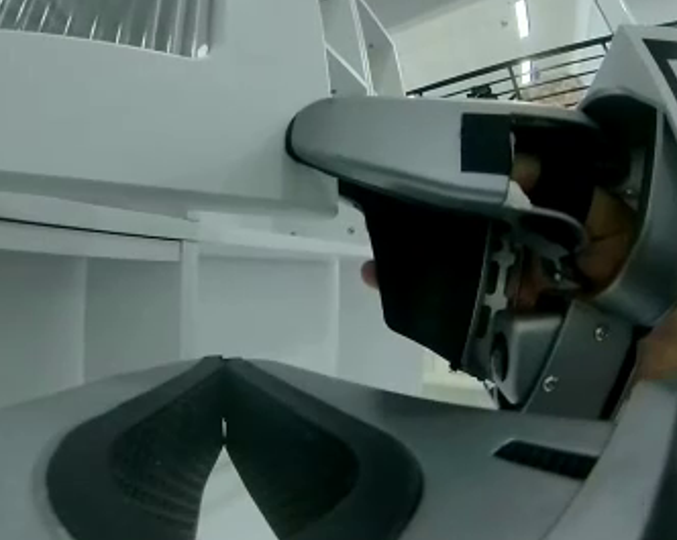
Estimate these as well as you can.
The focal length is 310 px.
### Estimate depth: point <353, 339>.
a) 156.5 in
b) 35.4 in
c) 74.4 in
b

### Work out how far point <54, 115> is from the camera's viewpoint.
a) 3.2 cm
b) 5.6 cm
b

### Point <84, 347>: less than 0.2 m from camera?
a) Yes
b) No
b

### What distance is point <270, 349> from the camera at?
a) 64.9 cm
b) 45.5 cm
a

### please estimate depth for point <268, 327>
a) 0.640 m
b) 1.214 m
a

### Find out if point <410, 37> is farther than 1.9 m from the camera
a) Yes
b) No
a

